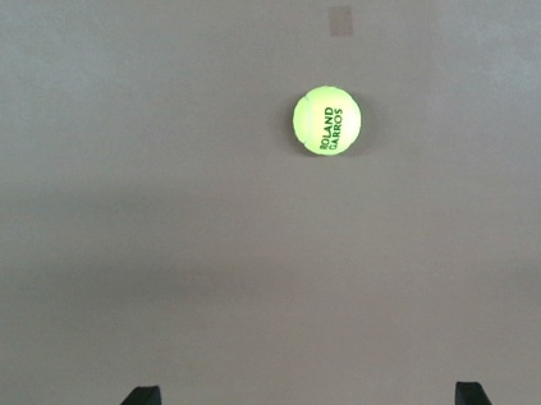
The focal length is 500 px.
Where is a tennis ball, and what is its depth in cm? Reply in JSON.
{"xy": [326, 114], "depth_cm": 47.7}
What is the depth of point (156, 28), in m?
0.52
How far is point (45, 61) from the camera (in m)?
0.52
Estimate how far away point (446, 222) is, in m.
0.56
